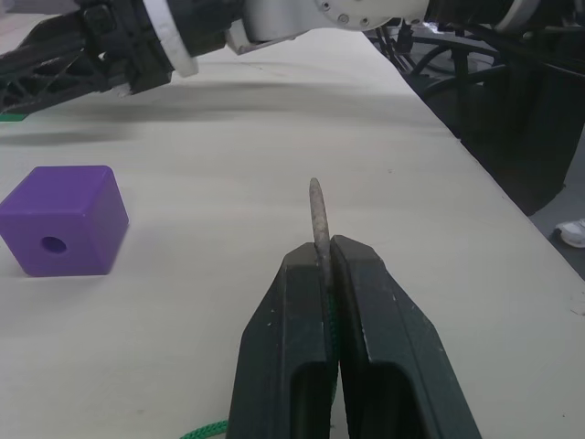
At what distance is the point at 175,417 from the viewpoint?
93 millimetres

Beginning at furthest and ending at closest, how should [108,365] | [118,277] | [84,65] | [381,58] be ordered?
[381,58] → [84,65] → [118,277] → [108,365]

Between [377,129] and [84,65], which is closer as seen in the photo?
[84,65]

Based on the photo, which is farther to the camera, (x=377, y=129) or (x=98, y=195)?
(x=377, y=129)

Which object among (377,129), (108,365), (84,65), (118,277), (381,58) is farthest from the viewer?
(381,58)

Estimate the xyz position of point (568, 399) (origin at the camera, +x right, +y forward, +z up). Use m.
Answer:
(0.077, 0.099, -0.050)

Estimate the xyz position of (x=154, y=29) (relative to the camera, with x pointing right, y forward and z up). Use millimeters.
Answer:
(-74, 191, 101)

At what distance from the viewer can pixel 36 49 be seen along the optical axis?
0.179m

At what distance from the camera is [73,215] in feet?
0.379

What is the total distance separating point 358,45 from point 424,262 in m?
0.336

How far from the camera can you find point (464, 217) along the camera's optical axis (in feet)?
0.538

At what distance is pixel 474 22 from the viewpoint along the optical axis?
0.741 feet

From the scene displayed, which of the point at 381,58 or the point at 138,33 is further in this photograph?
the point at 381,58

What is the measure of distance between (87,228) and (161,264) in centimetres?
2.9

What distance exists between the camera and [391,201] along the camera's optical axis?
0.560ft

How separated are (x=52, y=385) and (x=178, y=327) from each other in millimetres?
36

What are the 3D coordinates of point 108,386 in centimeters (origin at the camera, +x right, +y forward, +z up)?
(-5.1, 9.9, -4.7)

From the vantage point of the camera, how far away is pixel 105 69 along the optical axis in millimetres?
195

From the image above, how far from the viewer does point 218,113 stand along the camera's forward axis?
24.2 cm

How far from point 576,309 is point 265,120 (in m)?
0.189

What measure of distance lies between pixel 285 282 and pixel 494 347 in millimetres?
80

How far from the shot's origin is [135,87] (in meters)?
0.211

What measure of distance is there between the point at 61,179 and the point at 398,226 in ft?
0.434
